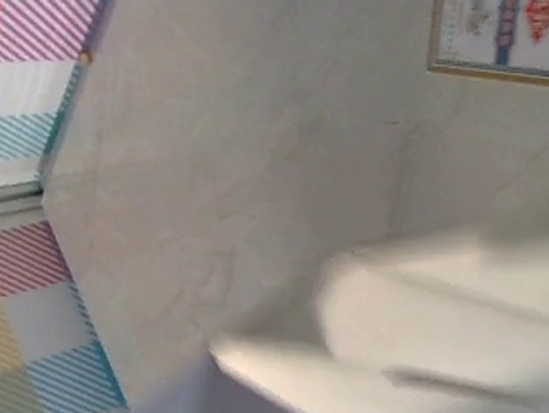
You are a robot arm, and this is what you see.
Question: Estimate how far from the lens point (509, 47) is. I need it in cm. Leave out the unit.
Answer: 30.2

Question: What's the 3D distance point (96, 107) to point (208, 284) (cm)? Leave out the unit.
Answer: 21.9

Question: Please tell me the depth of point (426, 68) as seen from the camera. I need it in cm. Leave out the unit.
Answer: 36.0

